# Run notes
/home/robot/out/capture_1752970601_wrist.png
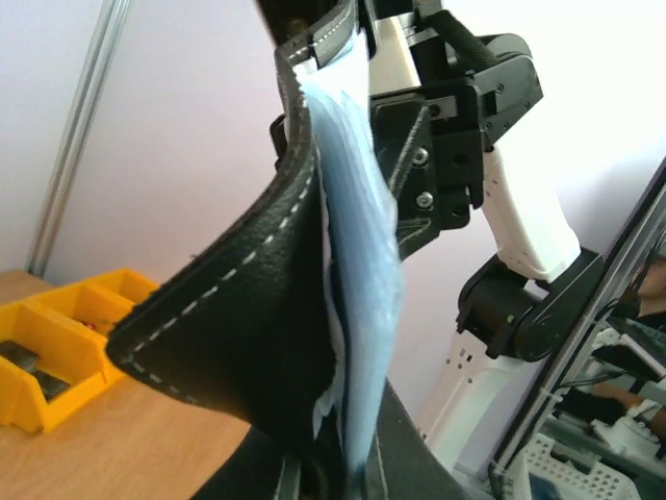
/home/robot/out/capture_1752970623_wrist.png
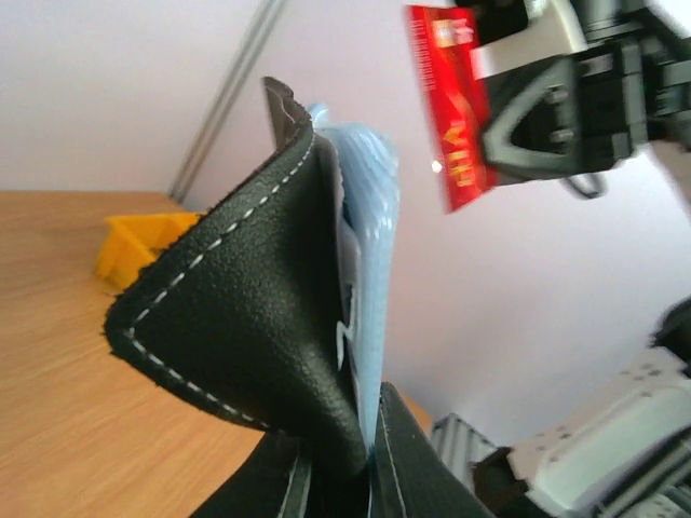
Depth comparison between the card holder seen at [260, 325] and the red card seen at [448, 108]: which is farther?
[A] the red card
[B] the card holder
[A] the red card
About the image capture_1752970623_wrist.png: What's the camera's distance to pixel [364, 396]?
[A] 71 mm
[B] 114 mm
[A] 71 mm
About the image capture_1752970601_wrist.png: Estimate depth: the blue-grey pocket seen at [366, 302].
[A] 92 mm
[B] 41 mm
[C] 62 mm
[C] 62 mm
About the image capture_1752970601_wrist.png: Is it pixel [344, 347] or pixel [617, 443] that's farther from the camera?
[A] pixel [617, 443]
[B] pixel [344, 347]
[A] pixel [617, 443]
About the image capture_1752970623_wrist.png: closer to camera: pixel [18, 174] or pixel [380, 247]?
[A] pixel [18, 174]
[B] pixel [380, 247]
[B] pixel [380, 247]
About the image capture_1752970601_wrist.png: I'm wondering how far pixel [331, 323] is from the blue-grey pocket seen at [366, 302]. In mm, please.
8 mm.
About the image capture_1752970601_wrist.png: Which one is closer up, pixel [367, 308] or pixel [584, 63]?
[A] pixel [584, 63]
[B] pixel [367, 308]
[B] pixel [367, 308]
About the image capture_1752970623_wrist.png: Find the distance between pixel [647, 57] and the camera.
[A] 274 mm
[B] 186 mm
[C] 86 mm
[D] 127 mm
[A] 274 mm
